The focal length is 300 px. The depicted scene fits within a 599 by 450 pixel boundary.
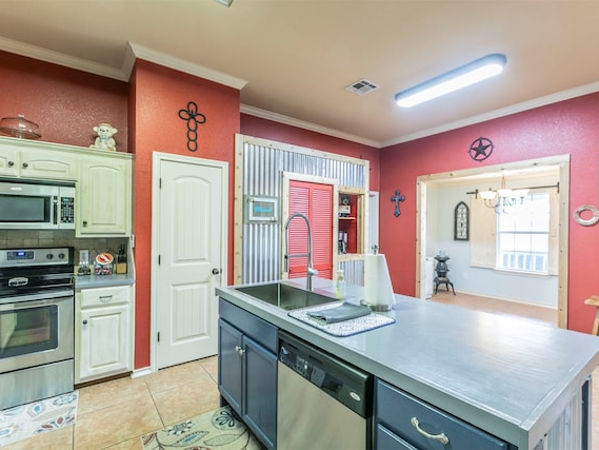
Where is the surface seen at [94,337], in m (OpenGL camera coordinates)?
(-1.76, -0.97, -2.63)

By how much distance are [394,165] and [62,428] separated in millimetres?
5460

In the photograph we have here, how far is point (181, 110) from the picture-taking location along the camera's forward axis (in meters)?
3.08

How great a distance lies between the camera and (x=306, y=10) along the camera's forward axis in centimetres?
226

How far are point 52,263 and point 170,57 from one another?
2.23m

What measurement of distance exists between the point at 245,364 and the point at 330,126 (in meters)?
3.99

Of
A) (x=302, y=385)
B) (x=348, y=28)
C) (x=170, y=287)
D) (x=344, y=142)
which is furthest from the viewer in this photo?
(x=344, y=142)

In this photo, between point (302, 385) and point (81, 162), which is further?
point (81, 162)

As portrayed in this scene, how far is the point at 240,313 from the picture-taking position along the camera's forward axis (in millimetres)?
1957

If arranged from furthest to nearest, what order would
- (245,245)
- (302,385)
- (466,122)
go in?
(466,122) > (245,245) > (302,385)

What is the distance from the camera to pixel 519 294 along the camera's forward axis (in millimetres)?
5890

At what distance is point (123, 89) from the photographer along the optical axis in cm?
332

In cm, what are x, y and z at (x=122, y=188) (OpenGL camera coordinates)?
(-169, 35, -291)

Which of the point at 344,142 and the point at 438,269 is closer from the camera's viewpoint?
the point at 344,142

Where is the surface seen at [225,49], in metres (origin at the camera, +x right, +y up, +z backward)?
(-0.68, 1.63, -2.80)

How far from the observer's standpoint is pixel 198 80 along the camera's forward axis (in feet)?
10.4

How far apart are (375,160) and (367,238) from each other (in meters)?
1.67

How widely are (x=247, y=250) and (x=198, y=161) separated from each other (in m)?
1.13

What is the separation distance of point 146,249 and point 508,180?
6.77 metres

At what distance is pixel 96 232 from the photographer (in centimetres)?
280

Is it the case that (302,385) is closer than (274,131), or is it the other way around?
(302,385)

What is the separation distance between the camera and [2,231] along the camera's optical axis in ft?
8.91

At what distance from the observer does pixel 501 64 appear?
2.76 meters
